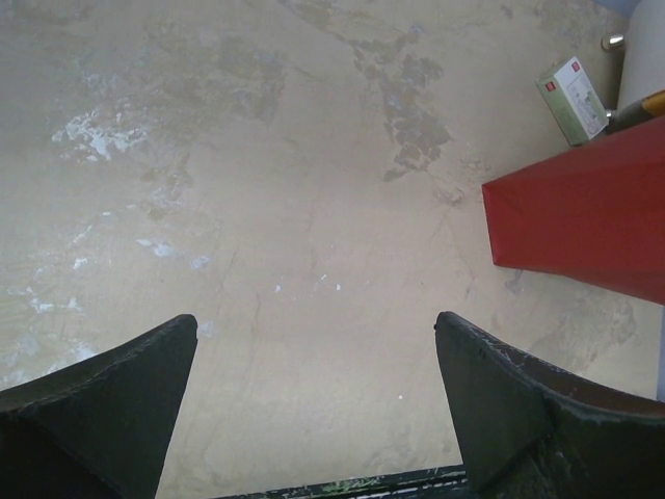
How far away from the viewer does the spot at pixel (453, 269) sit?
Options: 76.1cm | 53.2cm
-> 53.2cm
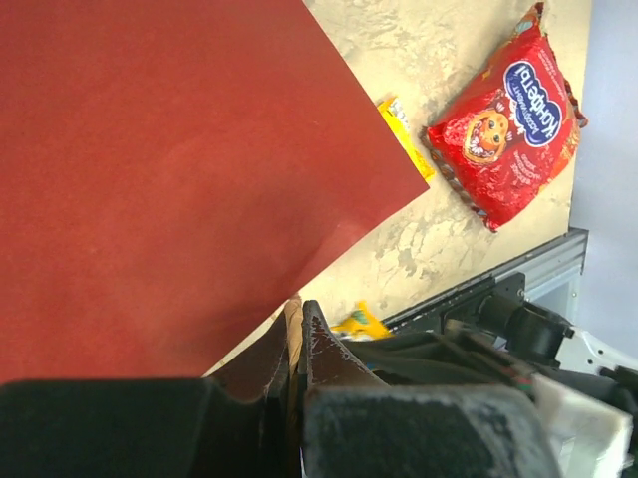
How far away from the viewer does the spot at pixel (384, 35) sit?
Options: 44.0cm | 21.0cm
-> 44.0cm
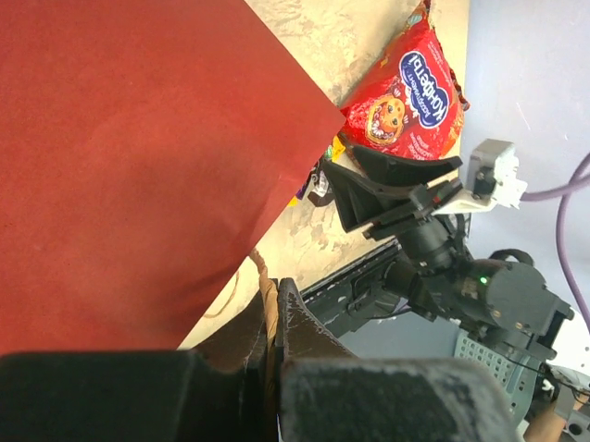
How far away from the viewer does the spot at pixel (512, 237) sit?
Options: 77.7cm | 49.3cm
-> 77.7cm
